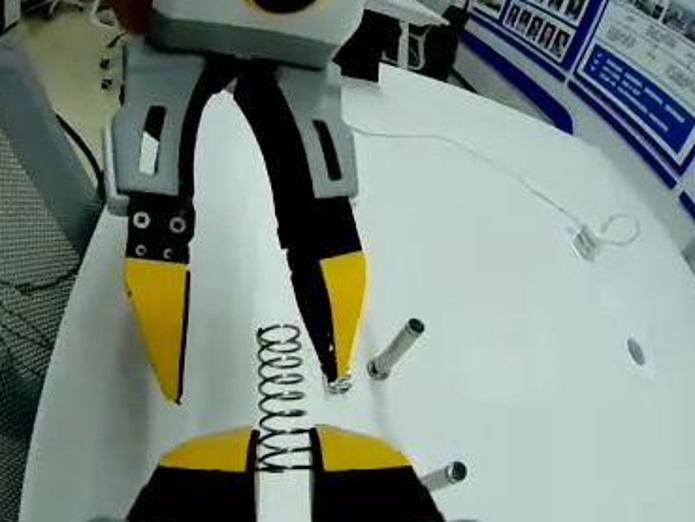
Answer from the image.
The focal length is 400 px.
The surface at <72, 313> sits 21.6 centimeters from the camera.
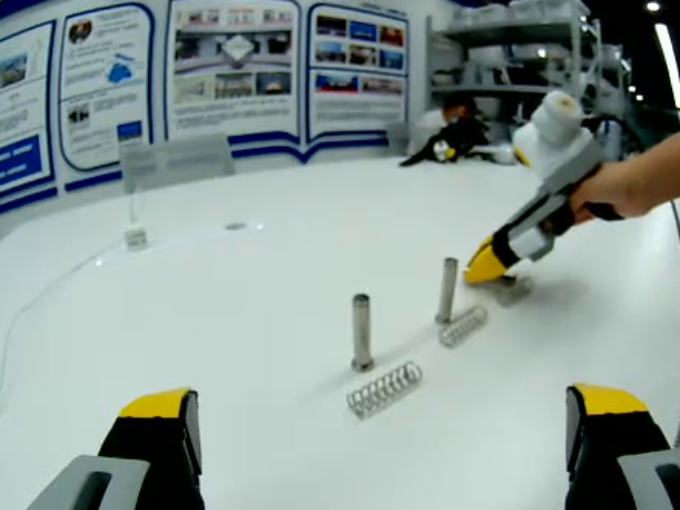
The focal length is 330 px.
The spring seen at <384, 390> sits 19.9 centimeters from the camera.
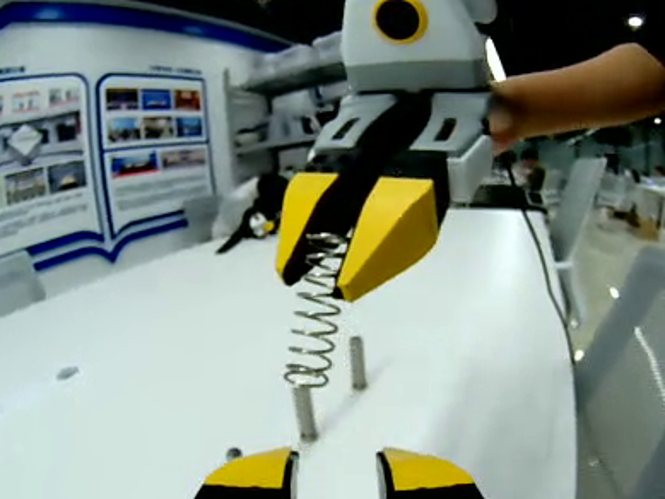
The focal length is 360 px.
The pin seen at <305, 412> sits 27.7 centimeters from the camera.
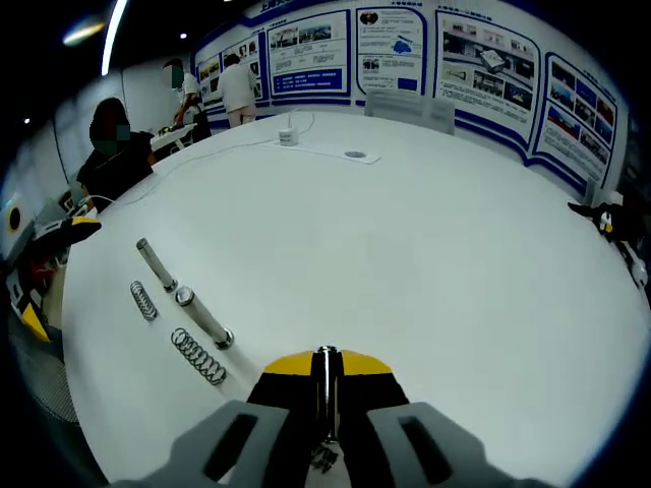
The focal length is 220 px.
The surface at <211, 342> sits 13.1 centimeters from the camera.
